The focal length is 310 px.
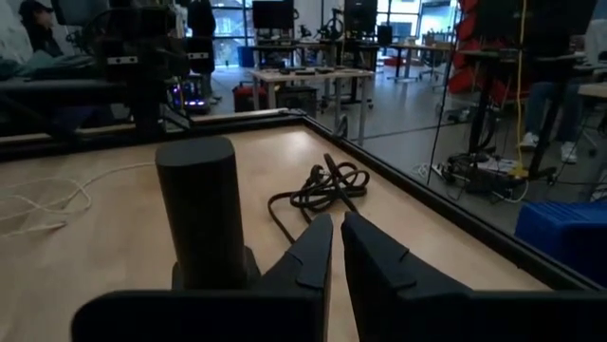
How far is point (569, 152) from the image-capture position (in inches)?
107.83

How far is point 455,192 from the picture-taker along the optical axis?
2398mm

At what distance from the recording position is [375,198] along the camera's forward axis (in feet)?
1.552

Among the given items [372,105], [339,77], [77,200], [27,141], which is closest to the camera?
[77,200]

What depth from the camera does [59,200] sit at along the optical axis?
44.9cm

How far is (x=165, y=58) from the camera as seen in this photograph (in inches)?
18.99

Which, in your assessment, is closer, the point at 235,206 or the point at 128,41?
the point at 235,206

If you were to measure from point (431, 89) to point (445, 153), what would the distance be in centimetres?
257.2

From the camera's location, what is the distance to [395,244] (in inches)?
3.03

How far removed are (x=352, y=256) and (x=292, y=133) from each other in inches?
26.78

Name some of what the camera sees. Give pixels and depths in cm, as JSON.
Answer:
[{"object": "tower", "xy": [207, 214], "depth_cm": 23.2}]

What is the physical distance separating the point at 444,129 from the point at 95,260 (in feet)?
13.365

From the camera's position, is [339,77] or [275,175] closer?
[275,175]

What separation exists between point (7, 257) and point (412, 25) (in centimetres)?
591.9

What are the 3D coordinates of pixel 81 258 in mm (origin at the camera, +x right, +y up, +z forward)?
(-250, -95, 337)

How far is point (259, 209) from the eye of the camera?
0.437 metres

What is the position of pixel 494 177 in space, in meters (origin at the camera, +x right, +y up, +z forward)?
(1.432, -0.030, 2.311)

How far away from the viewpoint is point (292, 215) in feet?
1.392
